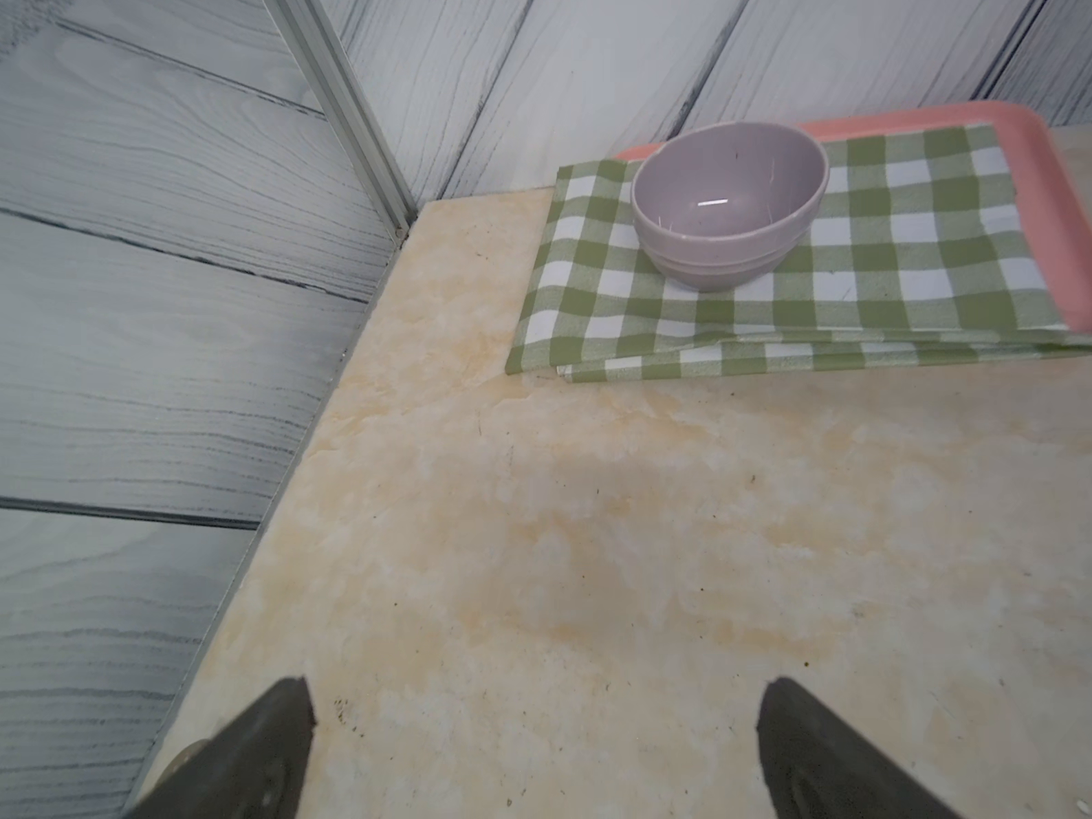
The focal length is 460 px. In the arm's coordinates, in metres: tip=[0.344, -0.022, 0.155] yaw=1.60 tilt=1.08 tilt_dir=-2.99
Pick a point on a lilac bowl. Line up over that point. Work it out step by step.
Lilac bowl: at (729, 202)
Spot straight below the gripper: (587, 725)
Offset right in the image ≈ 0.128 m
Offset up in the image ≈ 0.286 m
Image right, in the arm's axes = (cos(yaw), sin(yaw)) = (cos(1.60), sin(1.60)) = (-0.029, 1.000)
Image up, in the arm's axes = (-sin(yaw), cos(yaw)) = (-1.000, -0.029)
Move = offset right · image right + offset up · image up = 0.128 · (-0.029, 1.000) + 0.286 · (-1.000, -0.029) = (-0.290, 0.120) m
Goal = tip + move = (0.344, -0.022) + (-0.290, 0.120) = (0.054, 0.098) m
Length of the move = √((-0.290)² + 0.120²) = 0.314 m
Lined up before moving (within 0.02 m)? 0.314 ≥ 0.02, so no
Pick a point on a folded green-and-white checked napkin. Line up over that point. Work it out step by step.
Folded green-and-white checked napkin: at (844, 278)
Spot straight below the gripper: (587, 725)
Offset right in the image ≈ 0.177 m
Offset up in the image ≈ 0.214 m
Image right, in the arm's axes = (cos(yaw), sin(yaw)) = (cos(1.60), sin(1.60)) = (-0.029, 1.000)
Image up, in the arm's axes = (-sin(yaw), cos(yaw)) = (-1.000, -0.029)
Move = offset right · image right + offset up · image up = 0.177 · (-0.029, 1.000) + 0.214 · (-1.000, -0.029) = (-0.219, 0.171) m
Goal = tip + move = (0.344, -0.022) + (-0.219, 0.171) = (0.125, 0.149) m
Length of the move = √((-0.219)² + 0.171²) = 0.278 m
Lined up before moving (within 0.02 m)? 0.278 ≥ 0.02, so no
